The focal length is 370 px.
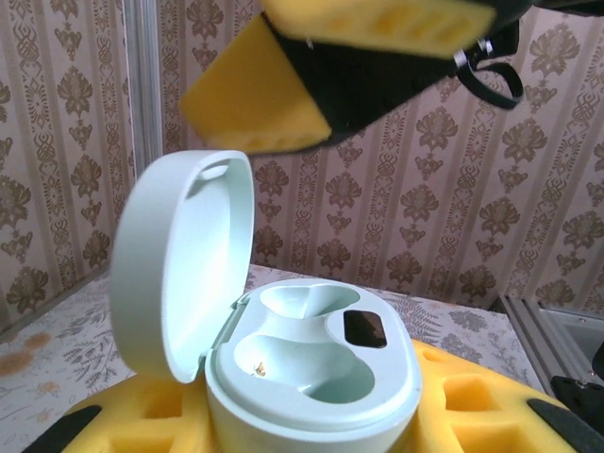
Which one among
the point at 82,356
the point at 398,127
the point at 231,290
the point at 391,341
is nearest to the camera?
the point at 391,341

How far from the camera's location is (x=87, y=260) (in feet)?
2.128

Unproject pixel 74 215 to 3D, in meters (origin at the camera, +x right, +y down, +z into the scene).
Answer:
(-0.381, -0.019, 0.601)

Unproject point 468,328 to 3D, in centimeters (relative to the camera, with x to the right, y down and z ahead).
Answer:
(26.6, 16.6, 59.6)

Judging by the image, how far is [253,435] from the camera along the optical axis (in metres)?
0.052

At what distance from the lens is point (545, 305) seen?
0.688 meters

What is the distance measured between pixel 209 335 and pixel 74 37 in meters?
0.640

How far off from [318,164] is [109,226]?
0.411m

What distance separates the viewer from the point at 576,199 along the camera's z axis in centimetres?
61.4

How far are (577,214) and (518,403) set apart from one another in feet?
2.325

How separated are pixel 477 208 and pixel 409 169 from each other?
0.140 meters

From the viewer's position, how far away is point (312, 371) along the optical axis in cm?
6.9

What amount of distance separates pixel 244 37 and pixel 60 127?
0.540m

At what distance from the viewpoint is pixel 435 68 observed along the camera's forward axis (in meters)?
0.135

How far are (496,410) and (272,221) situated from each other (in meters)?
0.695

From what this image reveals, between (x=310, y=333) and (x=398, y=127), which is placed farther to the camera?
(x=398, y=127)

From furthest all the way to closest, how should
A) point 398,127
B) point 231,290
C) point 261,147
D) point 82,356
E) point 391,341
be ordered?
point 398,127, point 82,356, point 261,147, point 231,290, point 391,341

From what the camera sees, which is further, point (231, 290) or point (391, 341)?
point (231, 290)

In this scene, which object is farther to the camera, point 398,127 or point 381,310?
point 398,127

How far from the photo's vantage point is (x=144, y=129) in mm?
707

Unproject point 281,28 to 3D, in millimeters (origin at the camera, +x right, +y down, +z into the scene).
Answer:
(-5, -41, 76)

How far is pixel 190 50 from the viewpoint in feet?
2.157

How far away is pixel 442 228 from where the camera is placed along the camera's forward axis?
679mm
